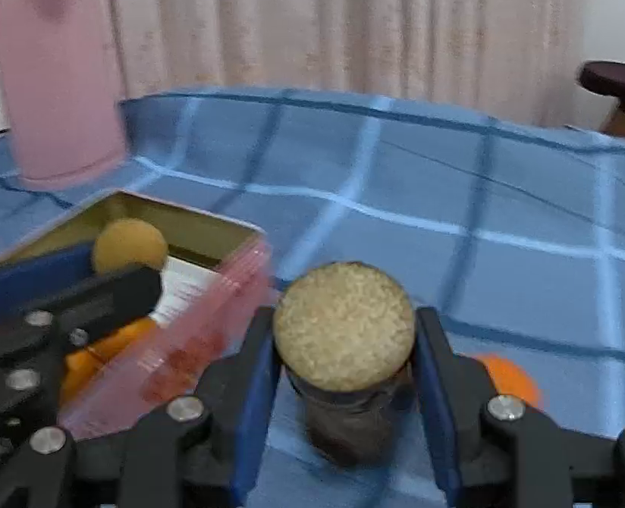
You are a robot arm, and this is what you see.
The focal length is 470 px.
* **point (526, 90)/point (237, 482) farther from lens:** point (526, 90)
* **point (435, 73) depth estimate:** 155.9 cm
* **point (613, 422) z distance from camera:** 18.0 cm
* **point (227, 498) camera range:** 7.0 cm
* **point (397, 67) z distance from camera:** 138.2 cm
